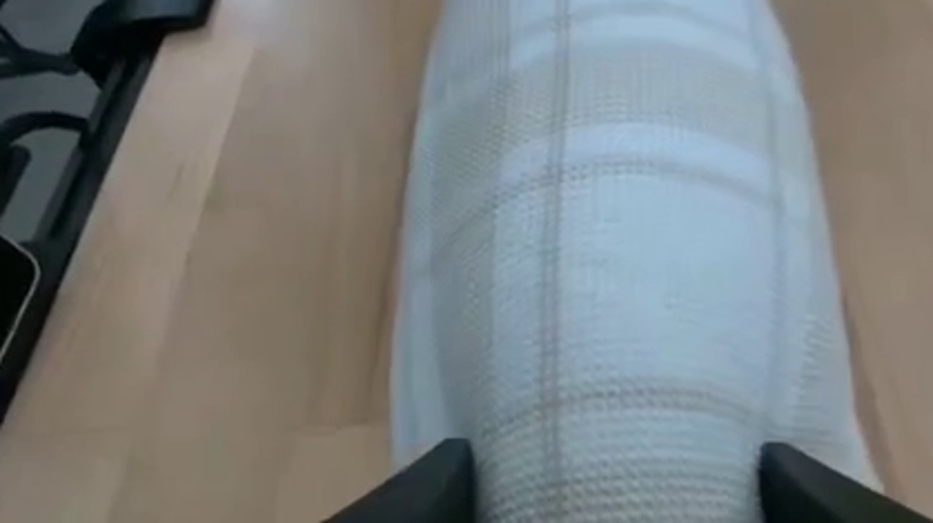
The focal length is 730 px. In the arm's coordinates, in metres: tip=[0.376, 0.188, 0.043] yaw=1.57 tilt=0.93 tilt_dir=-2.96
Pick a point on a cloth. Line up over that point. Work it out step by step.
Cloth: at (622, 341)
Where the gripper would land: (619, 466)
Gap right in the image ≈ 0.004 m
Gap up in the image ≈ 0.012 m
Image right, in the arm's axes = (cos(yaw), sin(yaw)) = (cos(1.57), sin(1.57)) = (0.001, 1.000)
Image up, in the arm's axes = (-sin(yaw), cos(yaw)) = (-1.000, 0.001)
Move = gap right * image right + gap up * image up = 0.004 * (0.001, 1.000) + 0.012 * (-1.000, 0.001) = (-0.012, 0.004) m
Goal = tip + move = (0.376, 0.188) + (-0.012, 0.004) = (0.364, 0.192) m
Distance to move = sqrt((-0.012)^2 + 0.004^2) = 0.013 m
Already lined up (within 0.02 m)? 0.013 < 0.02, so yes
